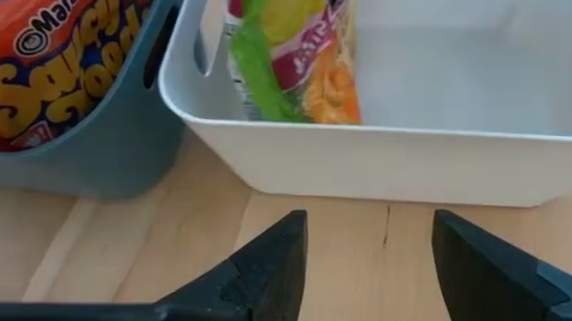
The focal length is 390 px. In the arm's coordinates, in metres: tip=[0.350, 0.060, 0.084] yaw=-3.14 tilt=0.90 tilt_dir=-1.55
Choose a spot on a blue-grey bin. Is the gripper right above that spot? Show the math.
Blue-grey bin: at (88, 159)
Where the gripper would land: (357, 295)
Gap right in the picture ~ -0.111 m
Gap up in the picture ~ 0.040 m
Picture right, in the arm's axes = (cos(yaw), sin(yaw)) = (cos(-3.14), sin(-3.14)) = (-1.000, -0.002)
Picture up, in the arm's axes = (-sin(yaw), cos(yaw)) = (0.002, -1.000)
Move = gap right * picture right + gap up * picture up = -0.111 * (-1.000, -0.002) + 0.040 * (0.002, -1.000) = (0.111, -0.040) m
Goal = tip + move = (0.350, 0.060) + (0.111, -0.040) = (0.461, 0.020) m
Distance to move = sqrt(0.111**2 + (-0.040)**2) = 0.118 m
Lined up (within 0.02 m)? 0.118 >= 0.02, so no
